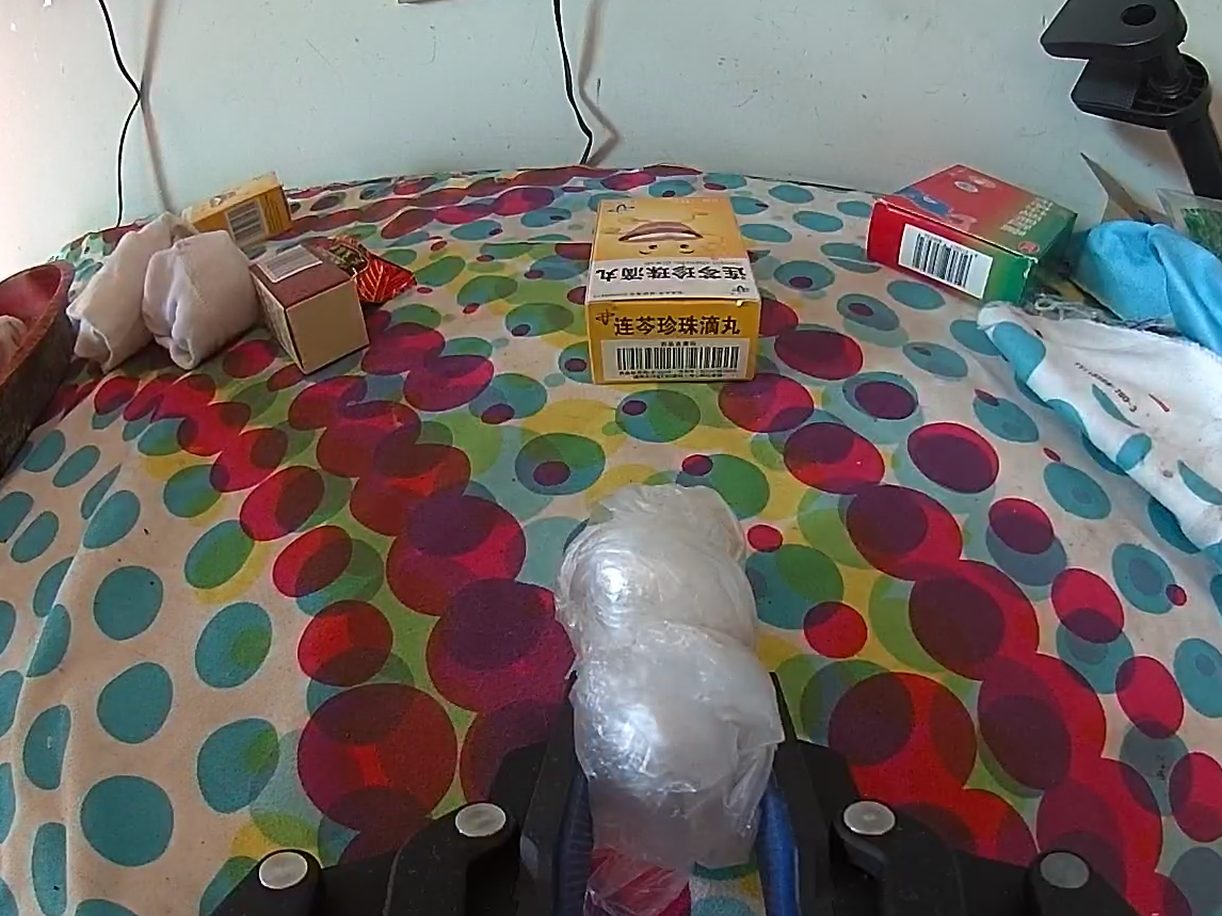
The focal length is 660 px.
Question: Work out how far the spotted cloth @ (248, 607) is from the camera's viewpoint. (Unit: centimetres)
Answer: It's roughly 14.3cm from the lens.

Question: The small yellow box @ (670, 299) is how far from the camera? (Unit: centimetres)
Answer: Somewhere near 17.9cm.

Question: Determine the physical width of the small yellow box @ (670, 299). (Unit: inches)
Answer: Probably around 2.0in.

